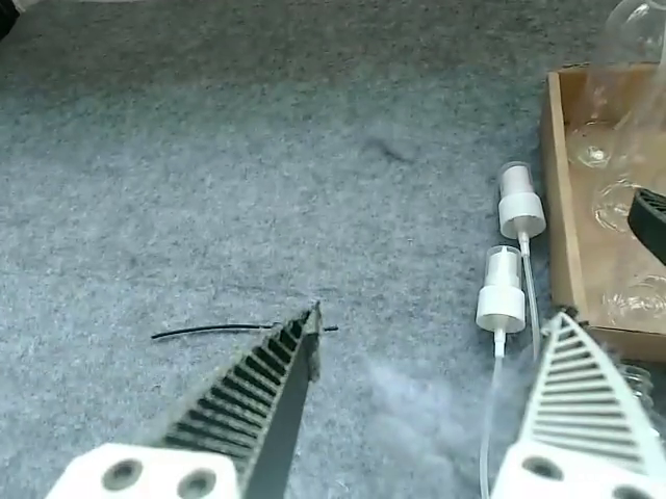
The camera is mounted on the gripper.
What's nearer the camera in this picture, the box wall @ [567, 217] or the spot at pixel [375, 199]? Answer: the box wall @ [567, 217]
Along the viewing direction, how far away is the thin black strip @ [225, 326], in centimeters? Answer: ~27.0 cm
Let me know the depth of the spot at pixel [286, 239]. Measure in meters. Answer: ~0.293 m
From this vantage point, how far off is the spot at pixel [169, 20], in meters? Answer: ~0.431 m
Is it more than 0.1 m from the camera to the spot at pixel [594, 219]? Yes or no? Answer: yes
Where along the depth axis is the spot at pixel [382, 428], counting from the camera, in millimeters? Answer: ~229 mm
